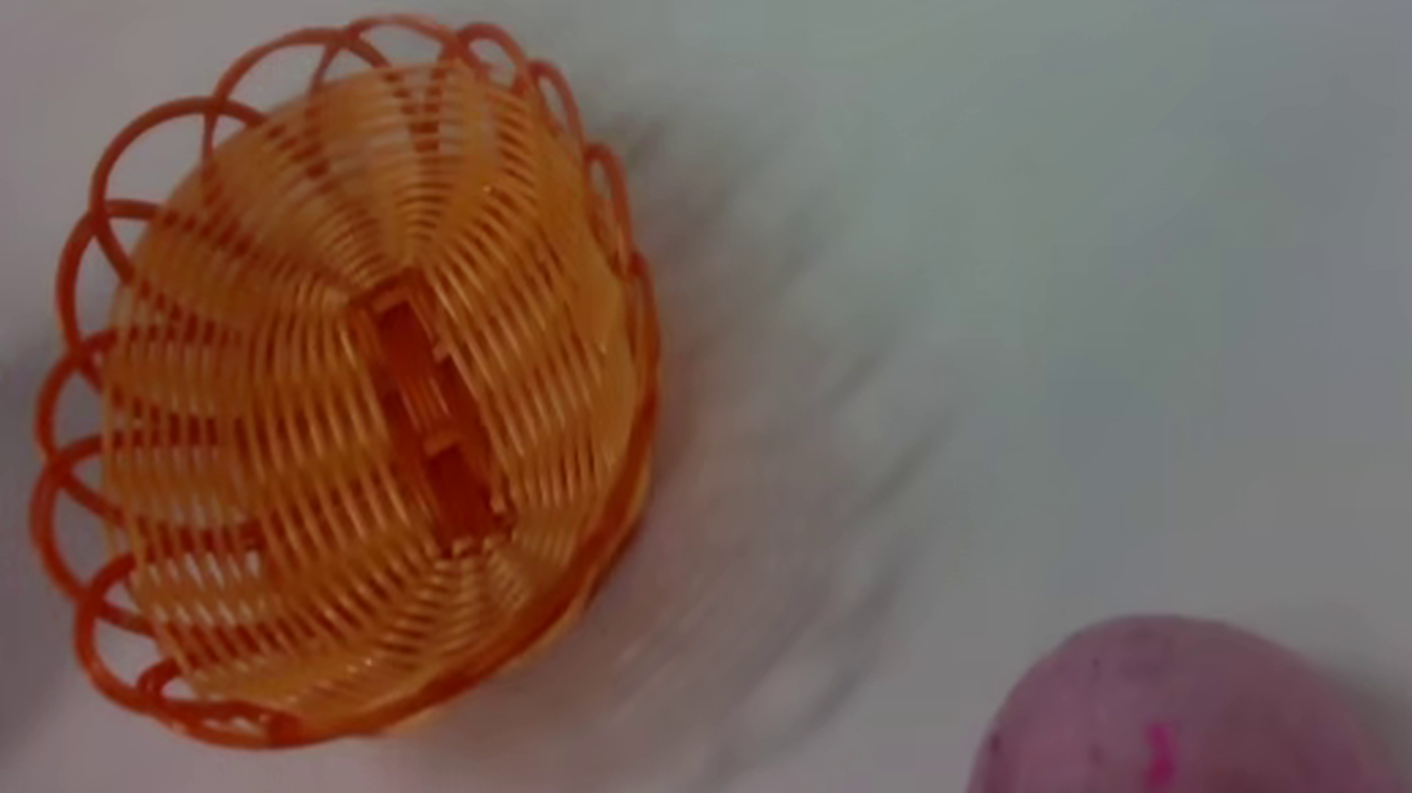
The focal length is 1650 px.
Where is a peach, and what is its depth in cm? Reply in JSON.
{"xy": [1189, 745], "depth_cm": 22.1}
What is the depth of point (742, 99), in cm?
38.6
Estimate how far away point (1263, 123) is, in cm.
33.6
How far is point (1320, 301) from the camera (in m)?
0.308
